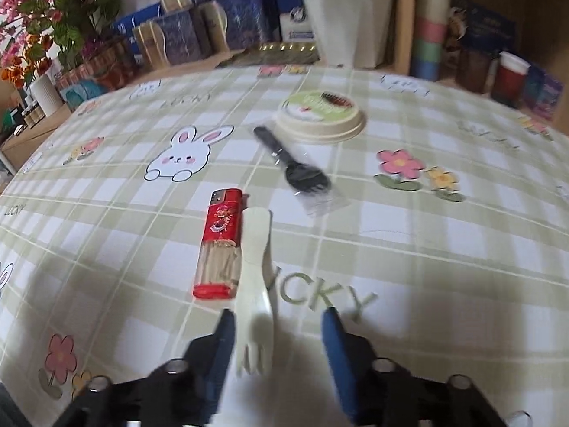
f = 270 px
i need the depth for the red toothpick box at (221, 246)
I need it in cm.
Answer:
16.7 centimetres
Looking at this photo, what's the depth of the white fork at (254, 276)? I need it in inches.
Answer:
6.3 inches
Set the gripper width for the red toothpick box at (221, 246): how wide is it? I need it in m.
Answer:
0.026 metres
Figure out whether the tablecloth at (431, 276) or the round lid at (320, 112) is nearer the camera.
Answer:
the tablecloth
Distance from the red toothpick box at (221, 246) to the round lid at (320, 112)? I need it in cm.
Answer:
16.2 centimetres
